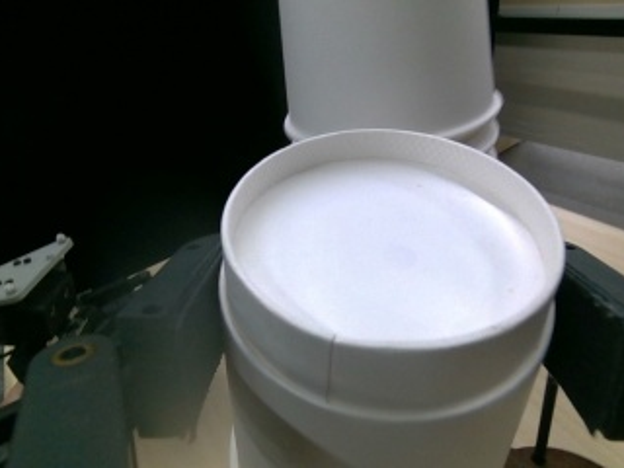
> Find the distance between point <318, 445> and the camera. I need it in millimeters. Digits only.
68
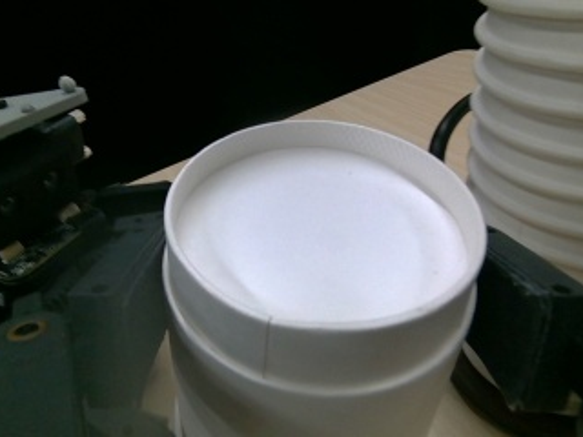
> Find the distance between point <347, 292> and the camera. I need it in millimeters. Digits only.
71
